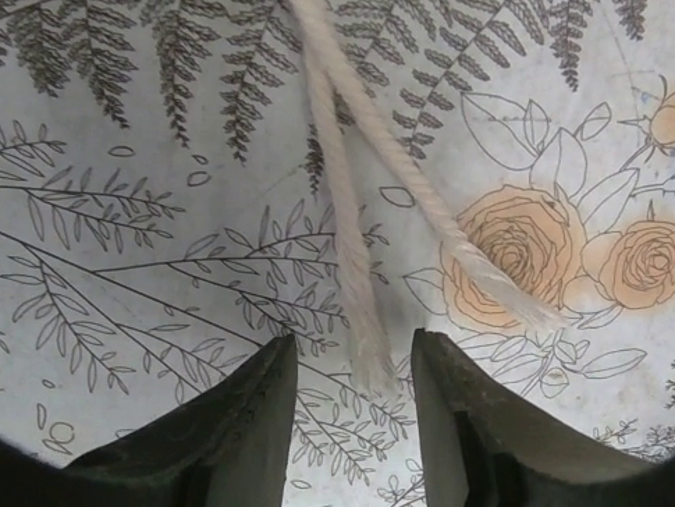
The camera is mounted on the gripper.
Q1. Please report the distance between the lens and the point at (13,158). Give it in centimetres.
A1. approx. 12.8 cm

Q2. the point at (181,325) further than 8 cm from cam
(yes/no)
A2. yes

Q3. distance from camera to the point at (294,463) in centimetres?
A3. approx. 16.3 cm

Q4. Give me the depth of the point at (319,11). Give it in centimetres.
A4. approx. 12.6 cm

